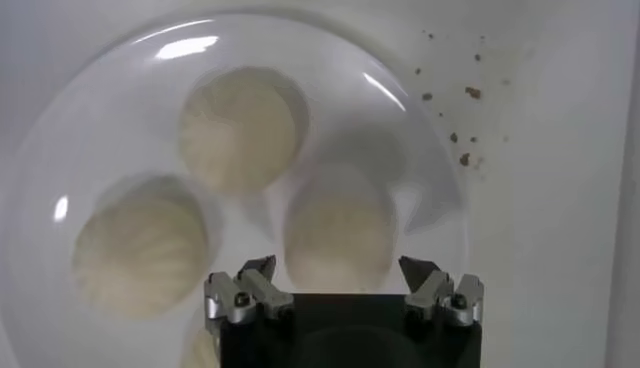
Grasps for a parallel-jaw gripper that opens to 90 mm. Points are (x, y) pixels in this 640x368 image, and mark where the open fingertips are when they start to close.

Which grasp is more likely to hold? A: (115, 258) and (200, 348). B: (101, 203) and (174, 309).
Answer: B

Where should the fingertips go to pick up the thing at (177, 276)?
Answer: [[114, 197], [166, 316]]

